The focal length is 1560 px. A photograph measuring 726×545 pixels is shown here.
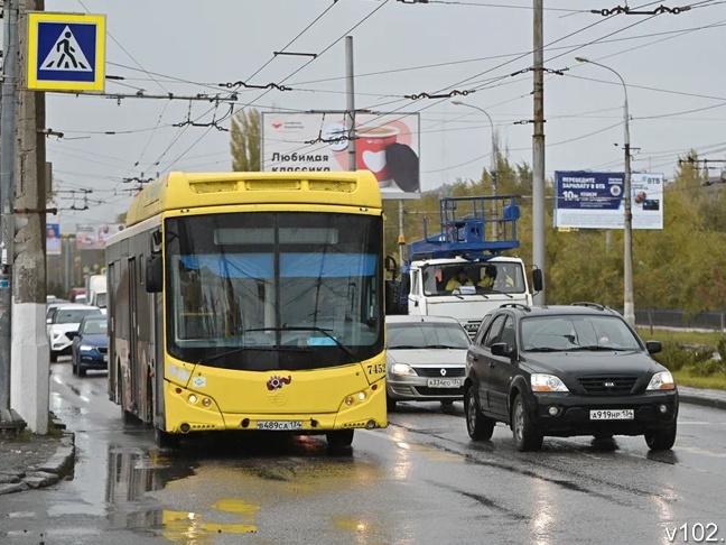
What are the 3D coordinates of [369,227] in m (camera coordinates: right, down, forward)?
(0.07, -0.49, 16.91)

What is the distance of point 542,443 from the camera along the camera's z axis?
1780 centimetres

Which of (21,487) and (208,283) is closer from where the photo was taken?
(21,487)

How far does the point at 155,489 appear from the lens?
45.0 ft

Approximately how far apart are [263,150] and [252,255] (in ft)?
159

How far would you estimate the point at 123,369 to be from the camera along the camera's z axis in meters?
21.6

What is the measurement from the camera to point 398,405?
26836mm

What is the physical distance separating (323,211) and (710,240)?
55496 mm

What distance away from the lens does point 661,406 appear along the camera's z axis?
16.7m

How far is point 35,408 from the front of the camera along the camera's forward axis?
18.0m

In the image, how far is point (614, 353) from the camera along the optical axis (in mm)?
17435

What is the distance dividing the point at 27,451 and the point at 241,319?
2625 millimetres

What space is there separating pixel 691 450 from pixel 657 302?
54.9m

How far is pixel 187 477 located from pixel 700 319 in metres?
62.5

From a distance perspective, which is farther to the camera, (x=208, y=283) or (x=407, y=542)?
(x=208, y=283)

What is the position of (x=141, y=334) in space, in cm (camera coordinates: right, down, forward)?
(-269, 76, 1893)

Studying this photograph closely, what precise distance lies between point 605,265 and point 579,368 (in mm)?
54627

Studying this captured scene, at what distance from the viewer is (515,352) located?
17.7 meters

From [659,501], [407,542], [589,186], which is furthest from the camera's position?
[589,186]

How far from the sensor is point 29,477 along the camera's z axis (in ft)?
45.4

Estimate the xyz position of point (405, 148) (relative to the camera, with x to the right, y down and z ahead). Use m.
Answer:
(1.77, -5.23, 65.71)

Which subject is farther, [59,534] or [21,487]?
[21,487]

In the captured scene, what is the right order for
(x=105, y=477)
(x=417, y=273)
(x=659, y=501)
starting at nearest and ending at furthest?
1. (x=659, y=501)
2. (x=105, y=477)
3. (x=417, y=273)
